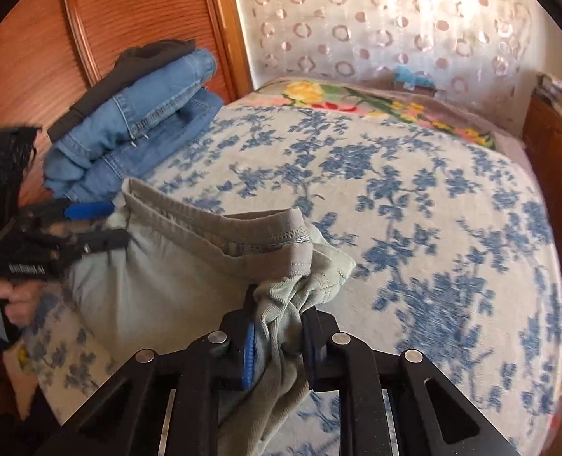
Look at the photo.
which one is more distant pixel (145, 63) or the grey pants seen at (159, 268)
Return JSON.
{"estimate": "pixel (145, 63)"}
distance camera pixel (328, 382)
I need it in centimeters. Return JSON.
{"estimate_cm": 6.3}
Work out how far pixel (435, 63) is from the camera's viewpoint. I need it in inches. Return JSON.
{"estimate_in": 45.3}
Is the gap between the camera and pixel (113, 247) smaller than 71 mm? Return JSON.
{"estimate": false}
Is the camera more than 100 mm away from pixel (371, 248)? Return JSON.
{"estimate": true}
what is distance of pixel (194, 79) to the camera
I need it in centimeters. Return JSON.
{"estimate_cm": 25.6}
